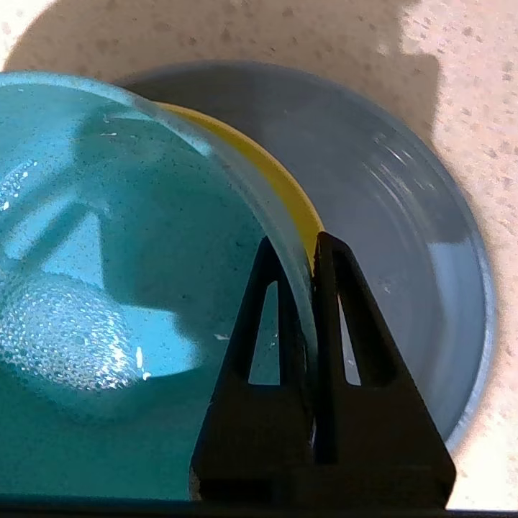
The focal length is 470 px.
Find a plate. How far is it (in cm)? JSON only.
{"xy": [375, 180], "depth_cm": 18.2}
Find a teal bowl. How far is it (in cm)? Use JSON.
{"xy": [52, 218], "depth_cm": 16.6}
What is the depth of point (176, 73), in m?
0.164
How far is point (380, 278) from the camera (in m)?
0.195
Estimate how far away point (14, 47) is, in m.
0.165
